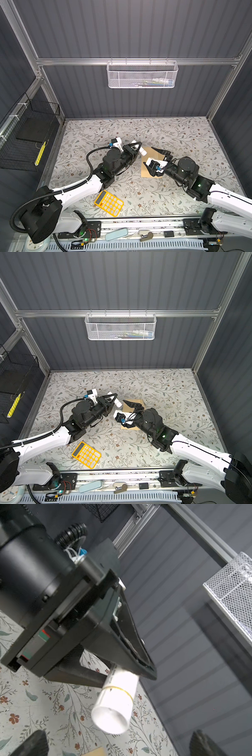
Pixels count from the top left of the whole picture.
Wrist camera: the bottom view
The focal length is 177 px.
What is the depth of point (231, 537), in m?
0.54
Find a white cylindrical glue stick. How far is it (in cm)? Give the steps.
Location: (114, 703)
Opposite edges: (99, 693), (132, 708)
Size in the image = √((132 − 99)² + (708 − 693)²) = 36 px
Real size ≈ 2.4 cm
Distance from the camera = focal length × real size ÷ size in the image = 177 × 2.4 ÷ 36 = 11.8 cm
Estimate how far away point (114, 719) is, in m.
0.11
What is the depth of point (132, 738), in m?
0.46
